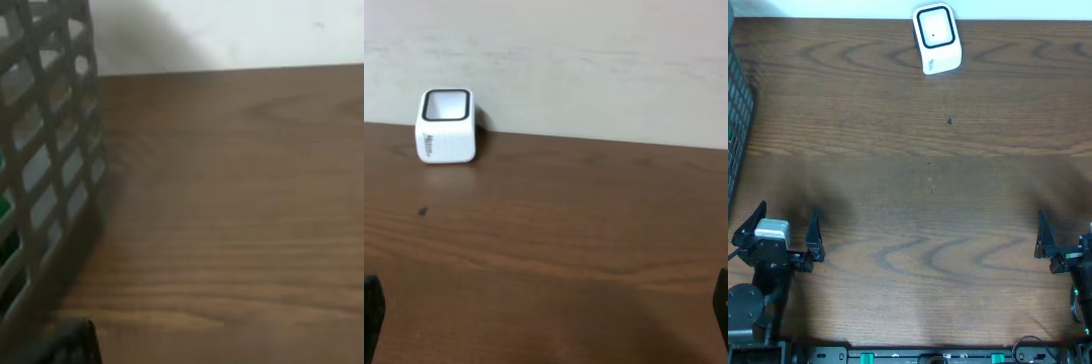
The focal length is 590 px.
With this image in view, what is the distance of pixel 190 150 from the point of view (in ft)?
1.616

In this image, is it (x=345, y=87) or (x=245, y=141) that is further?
(x=345, y=87)

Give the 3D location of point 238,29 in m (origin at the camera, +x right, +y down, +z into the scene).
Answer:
(0.056, -0.153, 0.588)

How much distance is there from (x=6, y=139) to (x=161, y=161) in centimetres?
20.7

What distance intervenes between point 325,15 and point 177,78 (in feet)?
0.535

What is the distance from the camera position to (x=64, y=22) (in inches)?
12.75

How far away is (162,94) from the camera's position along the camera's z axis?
585mm

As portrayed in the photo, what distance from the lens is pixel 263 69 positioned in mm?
603

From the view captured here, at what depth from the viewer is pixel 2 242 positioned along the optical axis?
1.047 feet

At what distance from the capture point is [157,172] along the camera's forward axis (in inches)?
18.57

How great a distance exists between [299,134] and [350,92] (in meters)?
0.089

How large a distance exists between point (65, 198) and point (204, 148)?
15.4cm

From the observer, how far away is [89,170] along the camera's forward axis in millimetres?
398

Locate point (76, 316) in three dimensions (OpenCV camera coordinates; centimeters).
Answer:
(-5.5, 7.4, 36.0)

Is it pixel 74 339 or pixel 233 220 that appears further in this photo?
pixel 233 220

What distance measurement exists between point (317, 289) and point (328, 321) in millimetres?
25

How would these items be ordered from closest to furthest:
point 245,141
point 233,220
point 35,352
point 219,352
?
point 35,352, point 219,352, point 233,220, point 245,141

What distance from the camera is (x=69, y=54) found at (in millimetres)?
338

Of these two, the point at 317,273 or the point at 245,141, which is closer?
the point at 317,273

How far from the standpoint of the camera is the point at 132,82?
2.028 feet

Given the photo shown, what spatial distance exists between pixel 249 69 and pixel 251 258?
289mm

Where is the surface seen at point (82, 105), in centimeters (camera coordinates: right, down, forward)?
(-5.5, -4.5, 36.7)

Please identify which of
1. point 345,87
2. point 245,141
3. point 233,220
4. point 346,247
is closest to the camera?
point 346,247
